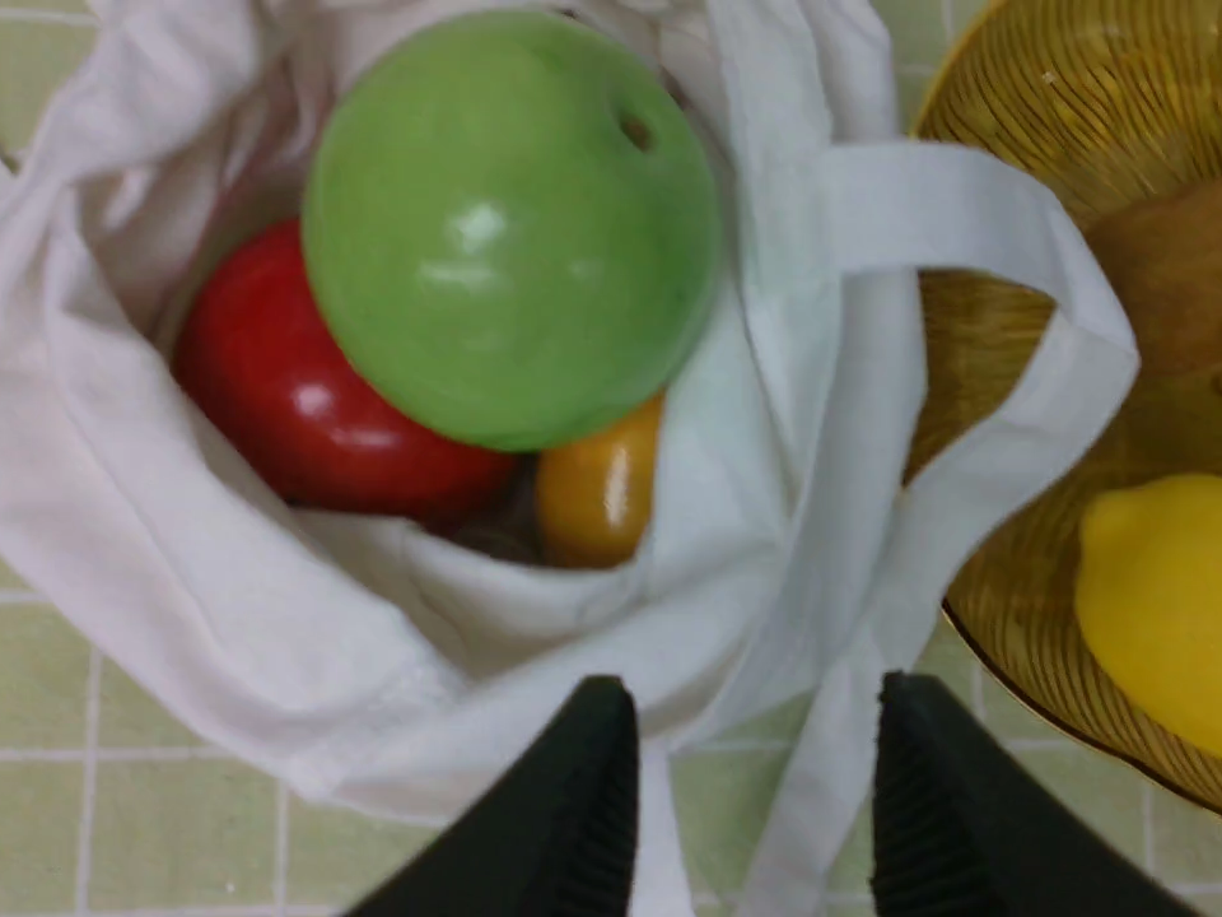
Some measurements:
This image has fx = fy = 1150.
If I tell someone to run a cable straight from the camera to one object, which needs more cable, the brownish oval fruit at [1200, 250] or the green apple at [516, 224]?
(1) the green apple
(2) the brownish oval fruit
(2) the brownish oval fruit
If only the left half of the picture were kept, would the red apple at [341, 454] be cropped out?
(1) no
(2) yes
(1) no
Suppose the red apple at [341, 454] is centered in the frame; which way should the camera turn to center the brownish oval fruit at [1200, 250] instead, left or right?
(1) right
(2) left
(1) right
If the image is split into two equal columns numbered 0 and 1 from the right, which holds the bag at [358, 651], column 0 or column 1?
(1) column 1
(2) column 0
(1) column 1
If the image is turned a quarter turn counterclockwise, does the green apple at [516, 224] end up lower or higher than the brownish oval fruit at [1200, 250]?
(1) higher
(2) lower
(2) lower
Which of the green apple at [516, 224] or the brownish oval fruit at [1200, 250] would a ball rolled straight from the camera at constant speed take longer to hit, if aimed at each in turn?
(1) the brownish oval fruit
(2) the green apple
(1) the brownish oval fruit
